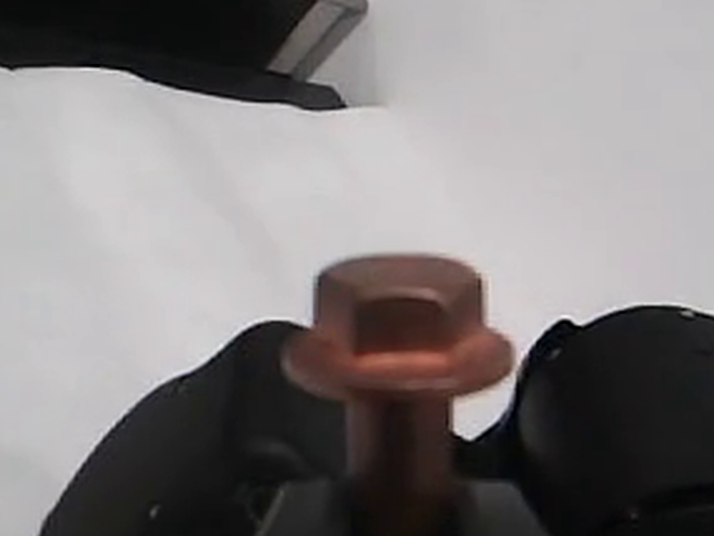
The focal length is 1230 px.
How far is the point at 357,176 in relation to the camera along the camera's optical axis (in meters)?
0.881

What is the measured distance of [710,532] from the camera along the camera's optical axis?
22.1 cm

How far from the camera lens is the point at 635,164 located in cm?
86.8

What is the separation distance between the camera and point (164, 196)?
0.689 metres

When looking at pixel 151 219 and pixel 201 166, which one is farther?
pixel 201 166

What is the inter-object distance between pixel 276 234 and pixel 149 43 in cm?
18.5

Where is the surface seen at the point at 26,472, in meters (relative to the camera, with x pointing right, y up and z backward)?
(-0.128, -0.079, -0.485)

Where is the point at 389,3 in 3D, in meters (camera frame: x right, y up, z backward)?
(0.026, 0.212, -0.985)

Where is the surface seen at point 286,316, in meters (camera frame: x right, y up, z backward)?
(-0.039, -0.027, -0.690)

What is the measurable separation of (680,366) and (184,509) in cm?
10.3

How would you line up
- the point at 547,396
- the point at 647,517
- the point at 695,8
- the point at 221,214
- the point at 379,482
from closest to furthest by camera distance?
the point at 379,482, the point at 647,517, the point at 547,396, the point at 221,214, the point at 695,8

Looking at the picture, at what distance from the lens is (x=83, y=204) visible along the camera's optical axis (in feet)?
2.074

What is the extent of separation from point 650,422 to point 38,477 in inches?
12.30

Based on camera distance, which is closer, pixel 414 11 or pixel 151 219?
pixel 151 219

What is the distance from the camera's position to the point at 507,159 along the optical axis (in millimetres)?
926

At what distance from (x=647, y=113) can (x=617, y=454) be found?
661mm

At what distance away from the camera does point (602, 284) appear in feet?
2.905

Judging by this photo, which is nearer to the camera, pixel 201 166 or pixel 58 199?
pixel 58 199

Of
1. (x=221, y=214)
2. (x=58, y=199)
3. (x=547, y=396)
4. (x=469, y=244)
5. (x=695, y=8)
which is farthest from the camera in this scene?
(x=469, y=244)

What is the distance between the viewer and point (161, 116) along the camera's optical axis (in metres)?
0.747

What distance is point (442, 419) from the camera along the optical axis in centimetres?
10.3

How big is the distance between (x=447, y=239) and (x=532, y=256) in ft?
0.214

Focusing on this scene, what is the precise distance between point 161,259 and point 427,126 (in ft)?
1.228
